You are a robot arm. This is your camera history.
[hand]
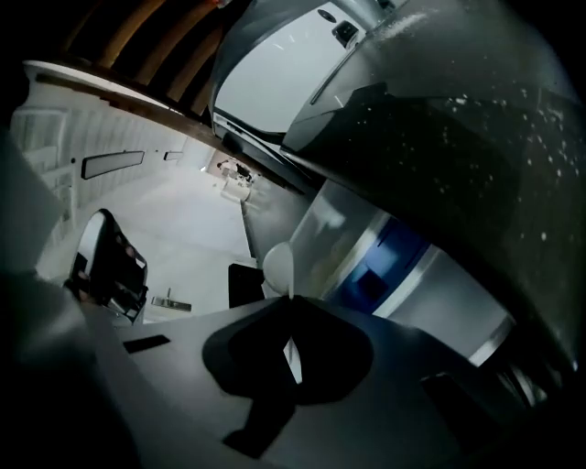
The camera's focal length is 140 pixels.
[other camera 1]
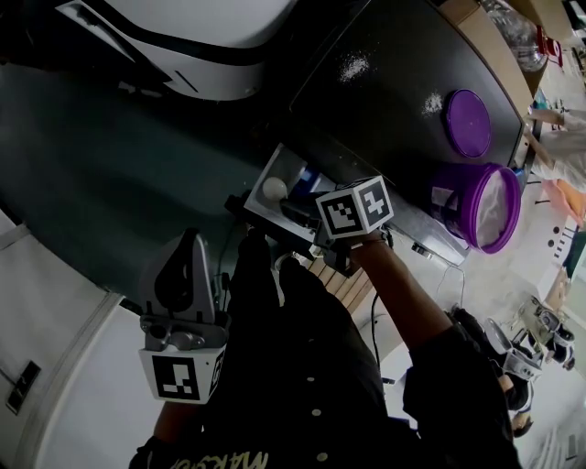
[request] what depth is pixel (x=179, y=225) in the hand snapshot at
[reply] 1.88 metres
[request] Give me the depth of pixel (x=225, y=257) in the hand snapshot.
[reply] 1.92 metres
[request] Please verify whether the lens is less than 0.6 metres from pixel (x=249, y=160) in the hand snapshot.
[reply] No
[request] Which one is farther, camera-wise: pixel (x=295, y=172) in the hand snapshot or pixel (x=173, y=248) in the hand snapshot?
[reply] Pixel (x=173, y=248) in the hand snapshot
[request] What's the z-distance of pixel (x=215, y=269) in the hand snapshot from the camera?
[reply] 1.67 metres
